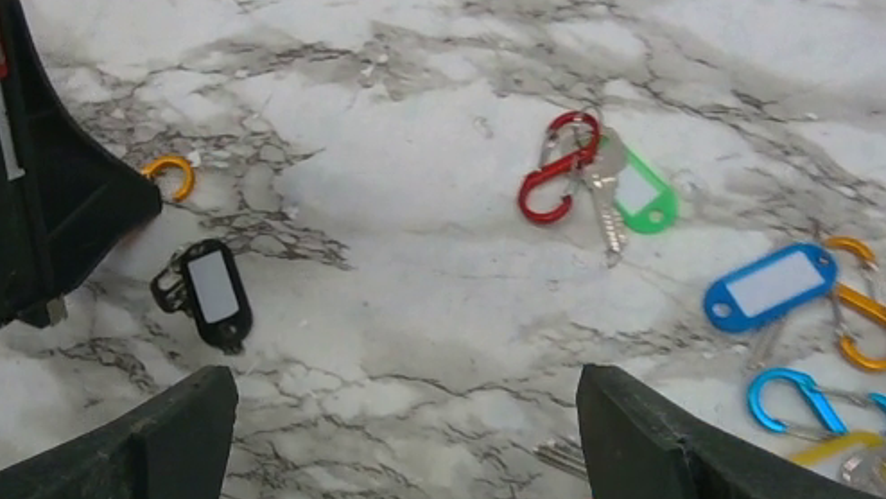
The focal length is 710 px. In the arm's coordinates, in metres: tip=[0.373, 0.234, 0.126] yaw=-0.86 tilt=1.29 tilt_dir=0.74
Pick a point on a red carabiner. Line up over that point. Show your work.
Red carabiner: at (549, 167)
Where the gripper would land: (454, 467)
Error right in the picture ≈ 0.042 m
Error up in the picture ≈ 0.114 m
Picture right, in the arm's axes = (cos(yaw), sin(yaw)) = (cos(-0.86), sin(-0.86)) = (0.652, -0.758)
Picture up, in the arm's axes = (-sin(yaw), cos(yaw)) = (0.758, 0.652)
Move = error right × picture right + error up × picture up = 0.042 × (0.652, -0.758) + 0.114 × (0.758, 0.652) = (0.114, 0.042) m
Target = tip + move = (0.373, 0.234) + (0.114, 0.042) = (0.487, 0.276) m
Distance to move = √(0.114² + 0.042²) = 0.121 m
Lined up before the move (within 0.02 m)? 0.121 ≥ 0.02, so no
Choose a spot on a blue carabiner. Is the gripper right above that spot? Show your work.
Blue carabiner: at (802, 397)
Where the gripper would land: (454, 467)
Error right in the picture ≈ 0.123 m
Error up in the picture ≈ 0.018 m
Picture right, in the arm's axes = (cos(yaw), sin(yaw)) = (cos(-0.86), sin(-0.86)) = (0.652, -0.758)
Picture up, in the arm's axes = (-sin(yaw), cos(yaw)) = (0.758, 0.652)
Move = error right × picture right + error up × picture up = 0.123 × (0.652, -0.758) + 0.018 × (0.758, 0.652) = (0.094, -0.081) m
Target = tip + move = (0.373, 0.234) + (0.094, -0.081) = (0.467, 0.153) m
Distance to move = √(0.094² + (-0.081)²) = 0.124 m
Lined up (within 0.02 m)? 0.124 ≥ 0.02, so no
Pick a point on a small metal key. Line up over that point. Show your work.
Small metal key: at (601, 196)
Where the gripper would land: (454, 467)
Error right in the picture ≈ 0.062 m
Error up in the picture ≈ 0.102 m
Picture right, in the arm's axes = (cos(yaw), sin(yaw)) = (cos(-0.86), sin(-0.86)) = (0.652, -0.758)
Picture up, in the arm's axes = (-sin(yaw), cos(yaw)) = (0.758, 0.652)
Move = error right × picture right + error up × picture up = 0.062 × (0.652, -0.758) + 0.102 × (0.758, 0.652) = (0.118, 0.020) m
Target = tip + move = (0.373, 0.234) + (0.118, 0.020) = (0.491, 0.254) m
Distance to move = √(0.118² + 0.020²) = 0.120 m
Lined up before the move (within 0.02 m)? 0.120 ≥ 0.02, so no
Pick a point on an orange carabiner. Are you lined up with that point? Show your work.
Orange carabiner: at (874, 329)
Where the gripper would land: (454, 467)
Error right in the picture ≈ 0.152 m
Error up in the picture ≈ 0.042 m
Picture right, in the arm's axes = (cos(yaw), sin(yaw)) = (cos(-0.86), sin(-0.86)) = (0.652, -0.758)
Picture up, in the arm's axes = (-sin(yaw), cos(yaw)) = (0.758, 0.652)
Move = error right × picture right + error up × picture up = 0.152 × (0.652, -0.758) + 0.042 × (0.758, 0.652) = (0.131, -0.088) m
Target = tip + move = (0.373, 0.234) + (0.131, -0.088) = (0.504, 0.146) m
Distance to move = √(0.131² + (-0.088)²) = 0.158 m
Lined up (within 0.02 m)? 0.158 ≥ 0.02, so no
